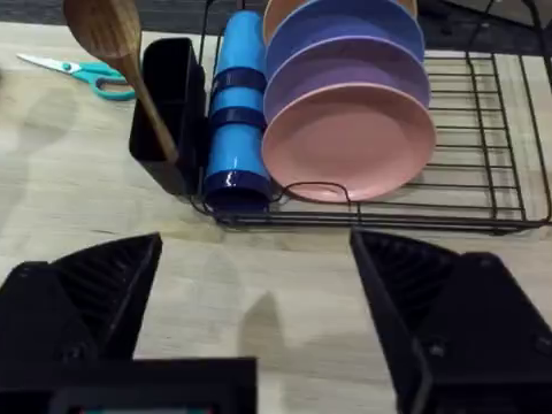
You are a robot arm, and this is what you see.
Question: Depth estimate for the point at [168, 160], please. In inches, please. Number only.
Answer: 17.6

Question: Depth estimate for the point at [307, 293], please. In inches, please. Number only.
Answer: 19.4

Question: Depth estimate for the point at [372, 144], please. In inches, please. Number only.
Answer: 18.0

Question: Depth estimate for the point at [436, 192], please. In inches, please. Number only.
Answer: 21.2

Question: Depth estimate for the point at [267, 273], please. In inches, please. Number only.
Answer: 19.7

Question: Depth estimate for the point at [20, 332], please. In inches, please. Number only.
Answer: 4.7

Question: Depth estimate for the point at [199, 206], please. In inches, please. Number only.
Answer: 20.8

